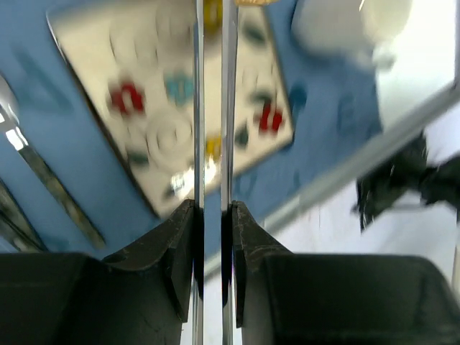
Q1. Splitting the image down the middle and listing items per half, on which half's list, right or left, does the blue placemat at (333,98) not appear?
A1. Left.

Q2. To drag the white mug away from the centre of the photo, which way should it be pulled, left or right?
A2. Right.

